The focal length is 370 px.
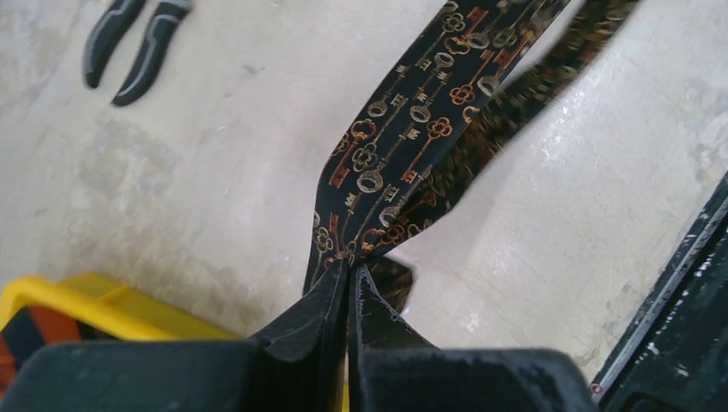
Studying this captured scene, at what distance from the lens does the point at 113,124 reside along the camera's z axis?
31.1cm

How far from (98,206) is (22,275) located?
4.19 inches

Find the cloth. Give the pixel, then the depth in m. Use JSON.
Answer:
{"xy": [404, 121], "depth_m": 0.168}

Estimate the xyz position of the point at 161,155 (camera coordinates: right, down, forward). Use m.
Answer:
(-0.176, -0.044, 0.314)

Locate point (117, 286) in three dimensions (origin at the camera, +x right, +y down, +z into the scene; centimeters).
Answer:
(-22.6, 7.1, 33.0)

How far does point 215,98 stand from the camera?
0.30m

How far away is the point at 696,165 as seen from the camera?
0.911 feet

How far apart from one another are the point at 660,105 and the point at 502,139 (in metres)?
0.12

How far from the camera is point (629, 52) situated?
26.8 centimetres

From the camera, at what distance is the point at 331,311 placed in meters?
0.09

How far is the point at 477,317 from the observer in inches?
12.42

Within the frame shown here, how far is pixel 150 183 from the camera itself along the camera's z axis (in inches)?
12.55

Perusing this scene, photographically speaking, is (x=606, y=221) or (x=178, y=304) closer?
(x=606, y=221)

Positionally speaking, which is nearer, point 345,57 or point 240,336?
point 345,57

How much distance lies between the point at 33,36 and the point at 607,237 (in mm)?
493

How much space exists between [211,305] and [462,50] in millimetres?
295

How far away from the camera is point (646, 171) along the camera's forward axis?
0.28 m

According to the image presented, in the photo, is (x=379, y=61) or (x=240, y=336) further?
(x=240, y=336)
